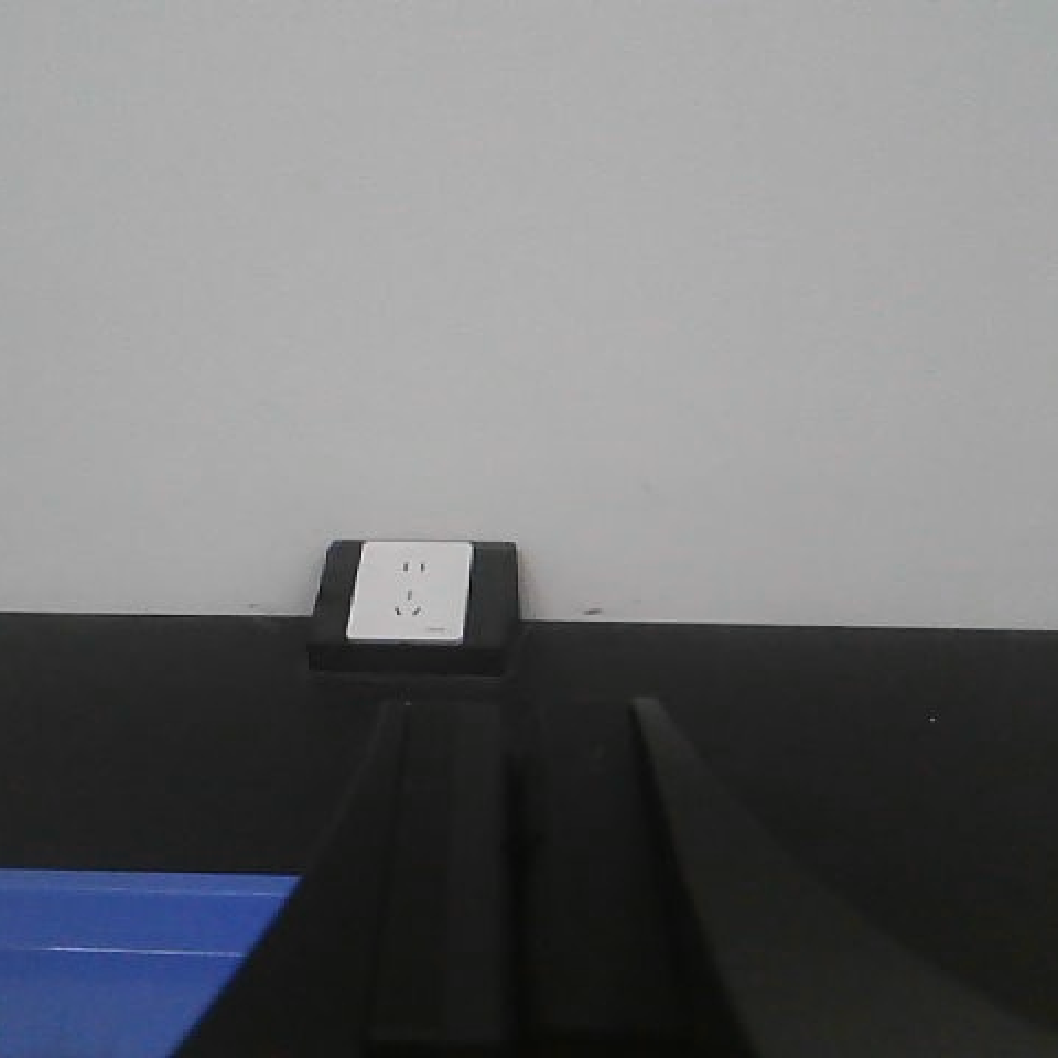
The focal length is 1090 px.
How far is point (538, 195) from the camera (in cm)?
75.8
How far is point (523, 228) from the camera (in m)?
0.77
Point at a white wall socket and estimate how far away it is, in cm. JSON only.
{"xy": [413, 583], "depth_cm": 81.8}
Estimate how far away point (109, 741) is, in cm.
72.3
